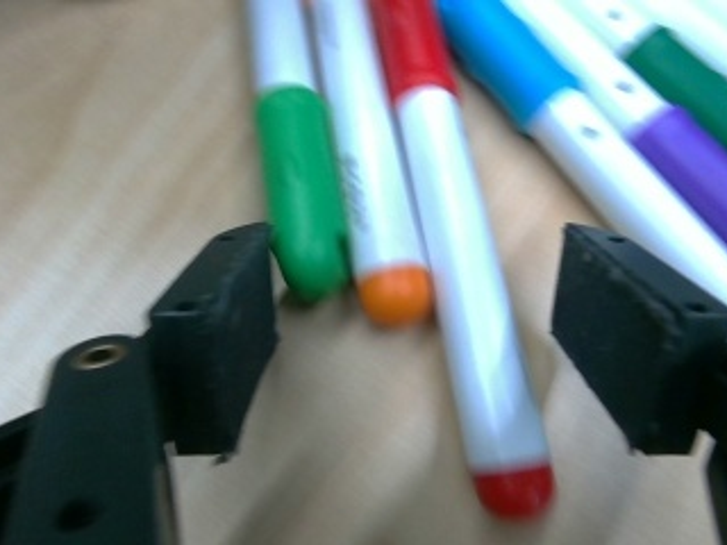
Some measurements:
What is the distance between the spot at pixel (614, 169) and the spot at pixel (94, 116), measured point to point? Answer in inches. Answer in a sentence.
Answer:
As the crow flies, the spot at pixel (614, 169) to the spot at pixel (94, 116) is 5.0 inches.
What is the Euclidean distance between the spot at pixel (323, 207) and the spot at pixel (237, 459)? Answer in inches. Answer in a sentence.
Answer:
Going straight from the spot at pixel (323, 207) to the spot at pixel (237, 459) covers 2.1 inches.
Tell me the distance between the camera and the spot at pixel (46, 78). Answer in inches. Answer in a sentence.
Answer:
In this image, the depth of the spot at pixel (46, 78) is roughly 5.0 inches.
